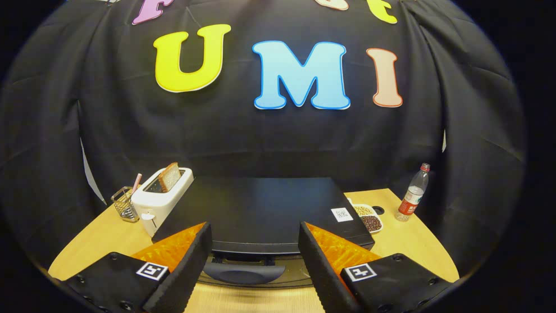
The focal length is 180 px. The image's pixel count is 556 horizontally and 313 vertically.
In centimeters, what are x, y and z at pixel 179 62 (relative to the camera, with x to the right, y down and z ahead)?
(-34.5, -38.6, 49.0)

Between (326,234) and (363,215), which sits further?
(363,215)

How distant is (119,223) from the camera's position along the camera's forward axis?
1.287 feet

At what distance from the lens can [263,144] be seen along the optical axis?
2.091ft

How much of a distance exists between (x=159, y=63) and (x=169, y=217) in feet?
2.023

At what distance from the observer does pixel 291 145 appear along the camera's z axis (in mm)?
651

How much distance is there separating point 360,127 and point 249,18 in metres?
0.643

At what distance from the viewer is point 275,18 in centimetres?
47.2

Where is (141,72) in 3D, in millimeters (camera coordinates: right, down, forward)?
(-517, -374, 470)

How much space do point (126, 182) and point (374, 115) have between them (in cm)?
115.0

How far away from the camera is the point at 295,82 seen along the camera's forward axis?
57.2cm

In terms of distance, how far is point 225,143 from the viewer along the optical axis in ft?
2.033

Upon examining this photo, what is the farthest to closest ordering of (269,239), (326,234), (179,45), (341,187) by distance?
(341,187), (179,45), (269,239), (326,234)

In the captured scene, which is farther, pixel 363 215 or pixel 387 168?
pixel 387 168

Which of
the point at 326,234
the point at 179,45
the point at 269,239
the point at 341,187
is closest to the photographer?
the point at 326,234

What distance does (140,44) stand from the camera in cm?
41.8

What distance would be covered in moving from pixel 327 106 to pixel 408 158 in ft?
1.686

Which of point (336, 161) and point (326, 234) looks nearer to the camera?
point (326, 234)

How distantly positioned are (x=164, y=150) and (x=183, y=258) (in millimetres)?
650

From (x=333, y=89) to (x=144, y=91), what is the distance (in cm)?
71.5

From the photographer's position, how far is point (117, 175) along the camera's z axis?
58.9 centimetres

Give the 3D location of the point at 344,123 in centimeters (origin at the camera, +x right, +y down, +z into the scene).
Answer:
(25.5, -14.1, 64.5)

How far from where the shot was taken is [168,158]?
60.8 centimetres
